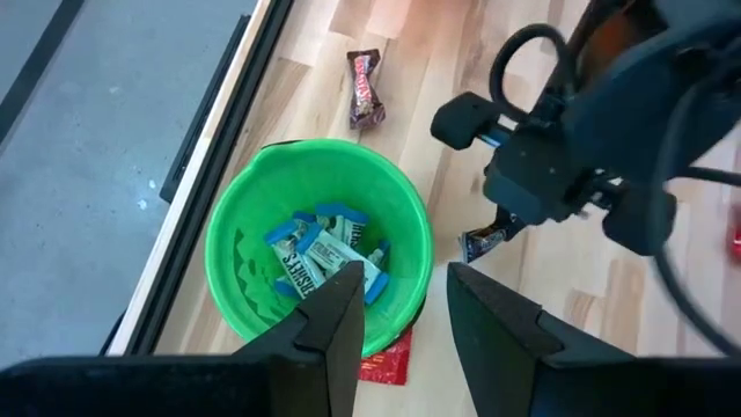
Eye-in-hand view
Q: Give me the fingertip distance to the green bucket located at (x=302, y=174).
A: 23.1cm
Q: If the end effector travels 42cm straight along where it's pointed, does it stop short of the red packet located at (x=384, y=366)?
A: no
Q: In the image, to point at the red packet located at (x=384, y=366), up or down for the end effector?
A: down
